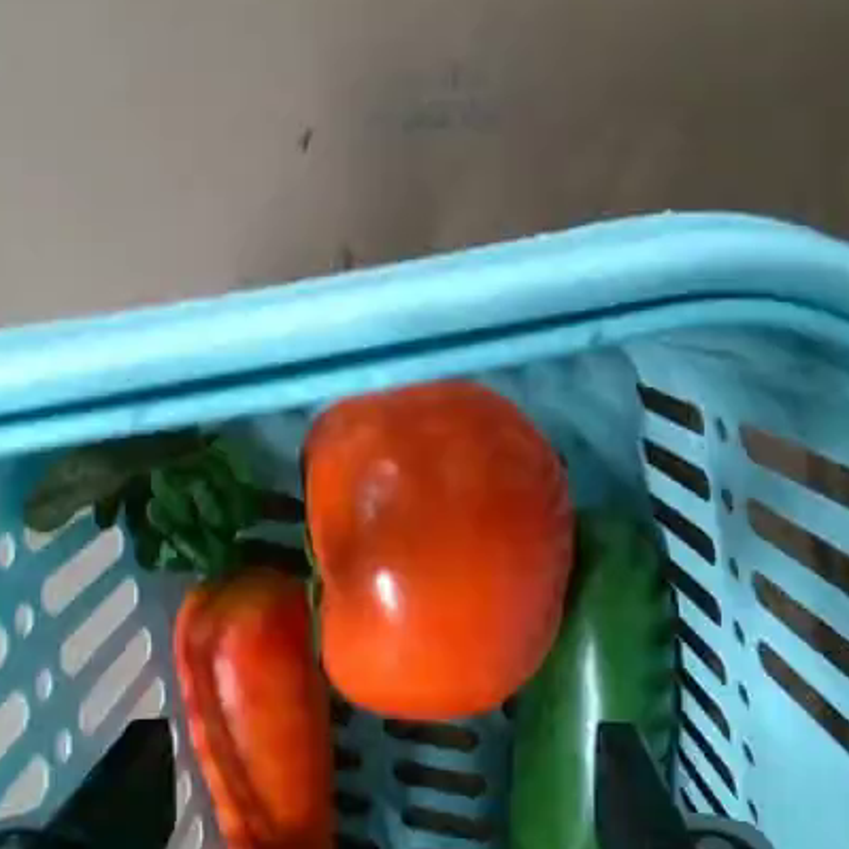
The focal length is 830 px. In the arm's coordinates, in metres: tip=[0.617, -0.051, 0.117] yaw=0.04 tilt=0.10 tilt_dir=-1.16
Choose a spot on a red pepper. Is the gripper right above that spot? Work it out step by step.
Red pepper: at (256, 711)
Spot straight below the gripper: (392, 647)
Error right in the picture ≈ -0.039 m
Error up in the picture ≈ -0.033 m
Picture right, in the arm's axes = (cos(yaw), sin(yaw)) = (cos(0.04), sin(0.04)) = (0.999, 0.040)
Picture up, in the arm's axes = (-sin(yaw), cos(yaw)) = (-0.040, 0.999)
Move = error right × picture right + error up × picture up = -0.039 × (0.999, 0.040) + (-0.033) × (-0.040, 0.999) = (-0.038, -0.035) m
Goal = tip + move = (0.617, -0.051) + (-0.038, -0.035) = (0.579, -0.086) m
Distance to move = √((-0.038)² + (-0.035)²) = 0.052 m
Lined up (within 0.02 m)? 0.052 ≥ 0.02, so no
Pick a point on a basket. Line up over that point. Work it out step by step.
Basket: at (388, 313)
Spot straight below the gripper: (392, 647)
Error right in the picture ≈ 0.002 m
Error up in the picture ≈ 0.081 m
Picture right, in the arm's axes = (cos(yaw), sin(yaw)) = (cos(0.04), sin(0.04)) = (0.999, 0.040)
Picture up, in the arm's axes = (-sin(yaw), cos(yaw)) = (-0.040, 0.999)
Move = error right × picture right + error up × picture up = 0.002 × (0.999, 0.040) + 0.081 × (-0.040, 0.999) = (-0.001, 0.081) m
Goal = tip + move = (0.617, -0.051) + (-0.001, 0.081) = (0.616, 0.030) m
Distance to move = √((-0.001)² + 0.081²) = 0.081 m
Lined up before moving (within 0.02 m)? 0.081 ≥ 0.02, so no
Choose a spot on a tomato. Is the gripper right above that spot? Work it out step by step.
Tomato: at (437, 554)
Spot straight below the gripper: (392, 647)
Error right in the picture ≈ 0.010 m
Error up in the picture ≈ 0.024 m
Picture right, in the arm's axes = (cos(yaw), sin(yaw)) = (cos(0.04), sin(0.04)) = (0.999, 0.040)
Picture up, in the arm's axes = (-sin(yaw), cos(yaw)) = (-0.040, 0.999)
Move = error right × picture right + error up × picture up = 0.010 × (0.999, 0.040) + 0.024 × (-0.040, 0.999) = (0.009, 0.024) m
Goal = tip + move = (0.617, -0.051) + (0.009, 0.024) = (0.626, -0.027) m
Distance to move = √(0.009² + 0.024²) = 0.026 m
Lined up (within 0.02 m)? 0.026 ≥ 0.02, so no
